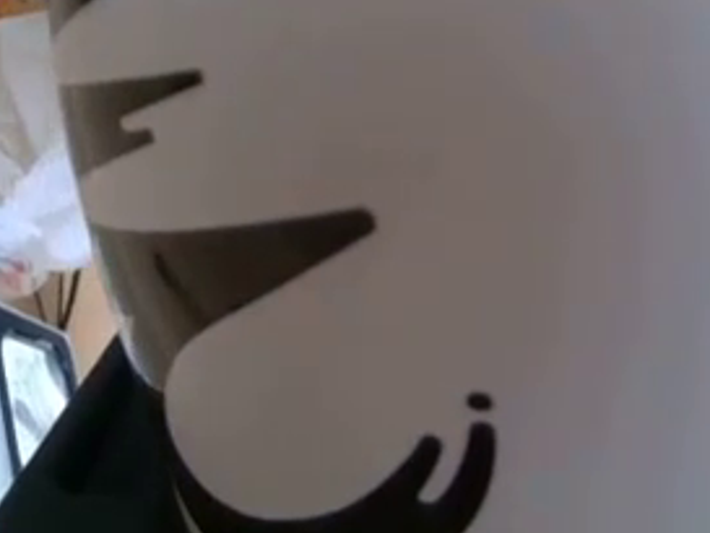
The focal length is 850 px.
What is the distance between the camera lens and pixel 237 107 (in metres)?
0.054

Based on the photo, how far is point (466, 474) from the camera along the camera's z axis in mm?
61

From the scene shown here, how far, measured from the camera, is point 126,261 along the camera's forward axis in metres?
0.066

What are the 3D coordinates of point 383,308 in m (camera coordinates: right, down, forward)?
(0.002, 0.003, 0.057)

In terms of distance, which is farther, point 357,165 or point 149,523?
point 149,523

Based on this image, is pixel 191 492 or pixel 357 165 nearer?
pixel 357 165

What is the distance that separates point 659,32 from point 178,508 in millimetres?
63

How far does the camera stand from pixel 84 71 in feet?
0.195

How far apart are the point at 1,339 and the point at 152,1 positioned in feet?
1.138

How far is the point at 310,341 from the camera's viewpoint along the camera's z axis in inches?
2.36

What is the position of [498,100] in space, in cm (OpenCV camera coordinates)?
(0.8, -1.0, 4.9)

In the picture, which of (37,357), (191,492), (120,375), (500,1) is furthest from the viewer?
(37,357)

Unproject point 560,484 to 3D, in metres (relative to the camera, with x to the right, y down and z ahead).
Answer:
(0.015, 0.016, 0.061)

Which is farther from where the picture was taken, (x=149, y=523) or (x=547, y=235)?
(x=149, y=523)

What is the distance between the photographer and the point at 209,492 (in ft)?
0.238

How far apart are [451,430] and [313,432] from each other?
0.42 inches

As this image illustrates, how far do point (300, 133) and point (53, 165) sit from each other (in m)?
0.584

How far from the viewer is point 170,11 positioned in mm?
53

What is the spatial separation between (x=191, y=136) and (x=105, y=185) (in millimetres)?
10

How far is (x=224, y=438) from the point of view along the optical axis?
68 mm

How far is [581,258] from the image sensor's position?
5.3 cm

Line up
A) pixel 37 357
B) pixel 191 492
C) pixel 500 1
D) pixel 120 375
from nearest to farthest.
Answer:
1. pixel 500 1
2. pixel 191 492
3. pixel 120 375
4. pixel 37 357
